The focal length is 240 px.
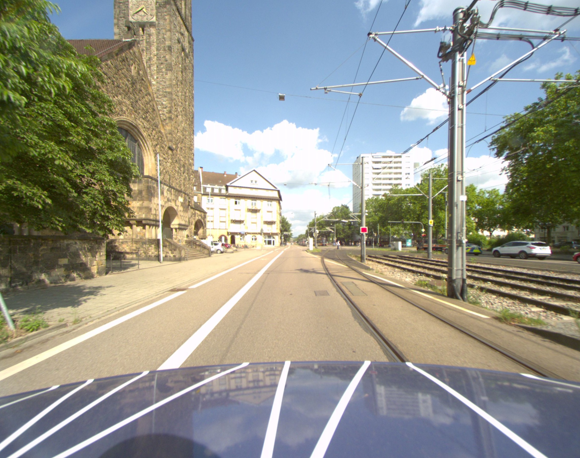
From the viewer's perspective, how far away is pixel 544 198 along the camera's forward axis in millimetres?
27090

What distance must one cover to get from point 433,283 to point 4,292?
48.5ft

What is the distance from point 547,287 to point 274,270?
37.0ft

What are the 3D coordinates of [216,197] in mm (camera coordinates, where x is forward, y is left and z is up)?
(68571, 21403, 8970)

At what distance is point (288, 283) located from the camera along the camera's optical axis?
9.30m

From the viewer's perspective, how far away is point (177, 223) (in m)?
23.9

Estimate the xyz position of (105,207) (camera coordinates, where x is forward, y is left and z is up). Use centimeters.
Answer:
(1049, 822, 94)

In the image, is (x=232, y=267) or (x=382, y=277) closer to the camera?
(x=382, y=277)

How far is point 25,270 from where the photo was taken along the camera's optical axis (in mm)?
7285

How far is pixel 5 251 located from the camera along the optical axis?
6.86 m

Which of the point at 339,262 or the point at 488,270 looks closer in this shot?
the point at 488,270

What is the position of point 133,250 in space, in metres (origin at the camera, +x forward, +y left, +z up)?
(18.56, 12.47, -1.72)

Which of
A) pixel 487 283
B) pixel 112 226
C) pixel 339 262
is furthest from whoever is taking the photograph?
pixel 339 262

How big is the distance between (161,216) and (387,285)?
1928cm

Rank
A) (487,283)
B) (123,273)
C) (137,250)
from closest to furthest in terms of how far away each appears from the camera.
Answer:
(487,283), (123,273), (137,250)

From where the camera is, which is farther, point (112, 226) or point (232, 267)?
point (232, 267)

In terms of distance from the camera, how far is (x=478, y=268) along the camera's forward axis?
1378cm

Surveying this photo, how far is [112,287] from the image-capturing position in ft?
28.4

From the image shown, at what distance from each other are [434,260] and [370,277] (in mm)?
13139

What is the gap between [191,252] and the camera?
924 inches

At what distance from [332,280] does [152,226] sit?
16618 mm

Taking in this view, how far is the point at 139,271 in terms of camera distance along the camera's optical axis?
1328 cm

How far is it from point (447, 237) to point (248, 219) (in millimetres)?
67997
